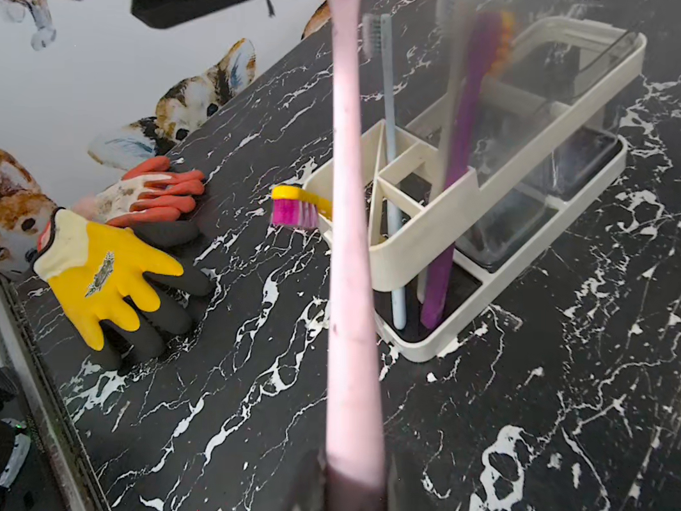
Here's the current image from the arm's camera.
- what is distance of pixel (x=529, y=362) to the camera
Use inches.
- 10.4 in
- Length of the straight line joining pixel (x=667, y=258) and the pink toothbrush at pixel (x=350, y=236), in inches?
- 10.6 in
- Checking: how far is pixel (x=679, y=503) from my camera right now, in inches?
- 8.0 in
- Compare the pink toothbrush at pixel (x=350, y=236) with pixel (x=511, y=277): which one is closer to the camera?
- the pink toothbrush at pixel (x=350, y=236)
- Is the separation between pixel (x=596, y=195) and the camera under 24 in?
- yes
